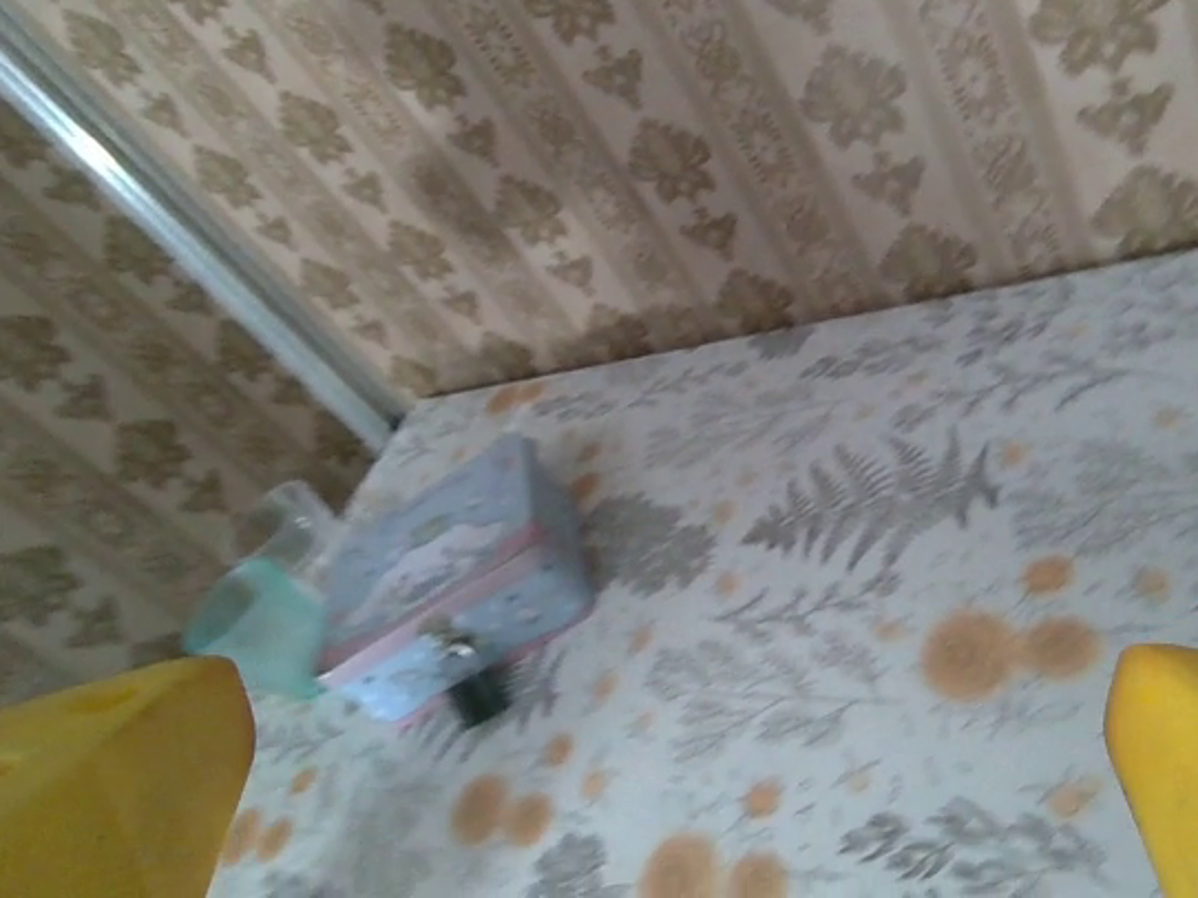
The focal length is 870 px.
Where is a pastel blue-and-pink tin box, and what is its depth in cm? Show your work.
Location: (478, 556)
Opposite edges: (326, 667), (573, 507)
Apparent size = √((573 − 326)² + (667 − 507)²) = 294 px
Actual size ≈ 18.6 cm
Depth = focal length × actual size / apparent size = 870 × 18.6 / 294 = 55.0 cm
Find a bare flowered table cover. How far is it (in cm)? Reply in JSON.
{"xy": [887, 538], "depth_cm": 48.5}
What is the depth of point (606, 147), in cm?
62.9
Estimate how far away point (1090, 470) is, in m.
0.448
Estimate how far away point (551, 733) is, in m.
0.510
